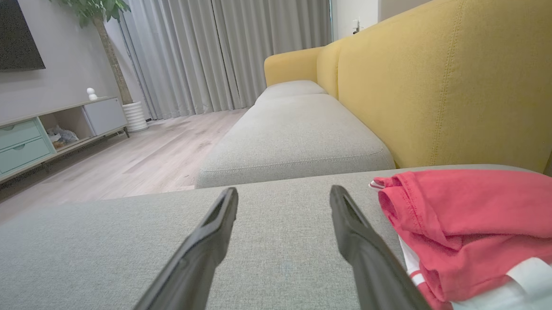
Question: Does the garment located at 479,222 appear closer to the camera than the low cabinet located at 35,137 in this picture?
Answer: Yes

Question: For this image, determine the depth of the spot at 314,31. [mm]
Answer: The spot at 314,31 sits about 3292 millimetres away.

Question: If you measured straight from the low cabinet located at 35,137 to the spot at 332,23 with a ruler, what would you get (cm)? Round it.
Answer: Best guess: 333 centimetres.

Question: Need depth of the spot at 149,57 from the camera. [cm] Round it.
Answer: The spot at 149,57 sits about 354 centimetres away.

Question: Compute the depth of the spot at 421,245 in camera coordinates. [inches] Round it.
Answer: About 8 inches from the camera.

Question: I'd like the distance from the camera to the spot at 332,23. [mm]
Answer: I'd estimate 3148 millimetres.

